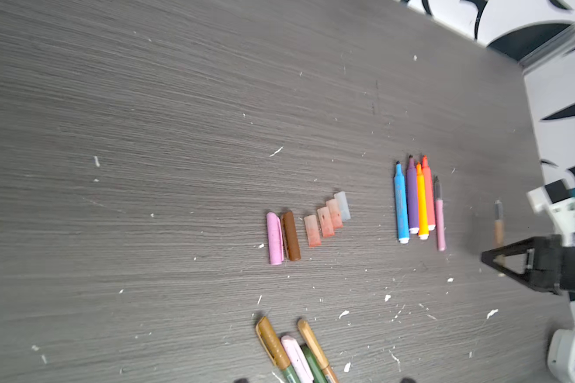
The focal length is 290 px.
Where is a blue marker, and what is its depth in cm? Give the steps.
Location: (400, 177)
Endpoints: (398, 162), (404, 243)
Size in pixels = sqrt((404 - 398)**2 + (243 - 162)**2) = 81 px
True size ~ 12.2 cm
Distance = focal length * true size / size in pixels = 290 * 12.2 / 81 = 43.7 cm
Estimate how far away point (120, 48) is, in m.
0.314
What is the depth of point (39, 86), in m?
0.275
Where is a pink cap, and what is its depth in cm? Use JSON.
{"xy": [274, 225], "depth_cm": 34.6}
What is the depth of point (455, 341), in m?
0.465
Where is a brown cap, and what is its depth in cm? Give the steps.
Location: (268, 339)
Endpoints: (259, 321), (285, 368)
Size in pixels = sqrt((285 - 259)**2 + (368 - 321)**2) = 54 px
True size ~ 5.7 cm
Distance = focal length * true size / size in pixels = 290 * 5.7 / 54 = 30.6 cm
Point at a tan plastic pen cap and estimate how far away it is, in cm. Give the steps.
Location: (303, 326)
Endpoints: (299, 320), (326, 367)
Size in pixels = sqrt((326 - 299)**2 + (367 - 320)**2) = 54 px
True size ~ 6.1 cm
Distance = focal length * true size / size in pixels = 290 * 6.1 / 54 = 32.8 cm
